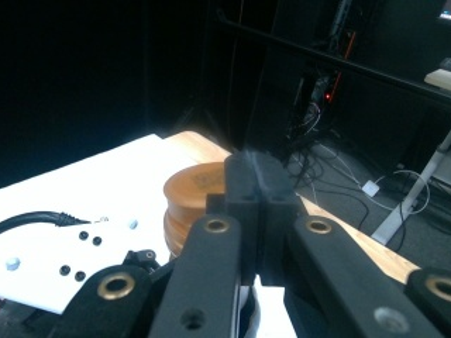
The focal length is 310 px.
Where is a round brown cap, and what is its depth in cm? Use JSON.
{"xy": [195, 196], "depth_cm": 11.1}
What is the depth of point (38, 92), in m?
0.951
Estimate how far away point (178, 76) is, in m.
1.377
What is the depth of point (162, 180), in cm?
50.1
